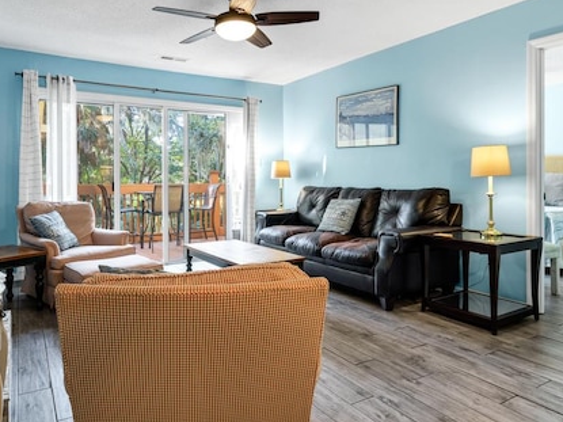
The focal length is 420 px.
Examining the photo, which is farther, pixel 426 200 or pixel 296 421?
pixel 426 200

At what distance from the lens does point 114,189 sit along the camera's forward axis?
501 centimetres

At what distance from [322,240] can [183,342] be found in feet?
10.4

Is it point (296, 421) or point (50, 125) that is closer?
point (296, 421)

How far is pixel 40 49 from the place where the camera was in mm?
4315

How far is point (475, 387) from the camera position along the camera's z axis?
7.65 feet

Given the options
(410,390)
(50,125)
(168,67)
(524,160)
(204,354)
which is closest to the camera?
(204,354)

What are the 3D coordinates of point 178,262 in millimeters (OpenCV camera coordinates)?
(-1391, 684, 5551)

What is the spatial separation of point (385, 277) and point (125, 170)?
11.2ft

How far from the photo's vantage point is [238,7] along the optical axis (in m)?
2.86

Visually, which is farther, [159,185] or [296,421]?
[159,185]

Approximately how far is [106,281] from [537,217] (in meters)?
3.51

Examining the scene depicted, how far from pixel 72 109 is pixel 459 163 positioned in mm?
4062

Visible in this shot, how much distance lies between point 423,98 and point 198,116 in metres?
2.92

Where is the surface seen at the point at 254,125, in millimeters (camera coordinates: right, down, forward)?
(-398, -1216, 5902)

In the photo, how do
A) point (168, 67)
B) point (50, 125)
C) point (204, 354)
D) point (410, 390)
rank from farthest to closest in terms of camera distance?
point (168, 67) → point (50, 125) → point (410, 390) → point (204, 354)

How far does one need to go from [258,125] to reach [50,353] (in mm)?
4253

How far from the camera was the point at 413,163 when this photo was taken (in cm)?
448

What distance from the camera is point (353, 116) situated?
16.8ft

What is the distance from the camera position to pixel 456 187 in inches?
161

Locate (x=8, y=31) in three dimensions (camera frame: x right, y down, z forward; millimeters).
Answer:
(-2588, -1699, 3751)

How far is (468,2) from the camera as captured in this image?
11.3ft

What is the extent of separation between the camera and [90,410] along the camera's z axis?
1092mm
